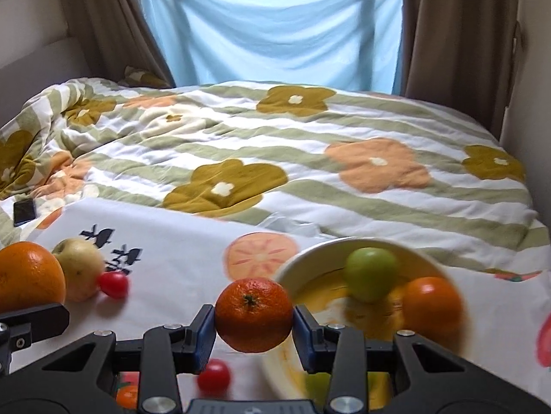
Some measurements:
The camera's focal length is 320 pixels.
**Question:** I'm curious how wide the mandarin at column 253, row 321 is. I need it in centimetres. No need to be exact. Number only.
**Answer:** 3

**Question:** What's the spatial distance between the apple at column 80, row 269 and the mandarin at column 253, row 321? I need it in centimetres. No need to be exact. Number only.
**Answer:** 26

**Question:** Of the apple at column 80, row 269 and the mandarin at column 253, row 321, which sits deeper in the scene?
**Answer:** apple

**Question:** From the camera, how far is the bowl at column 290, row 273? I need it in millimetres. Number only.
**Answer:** 302

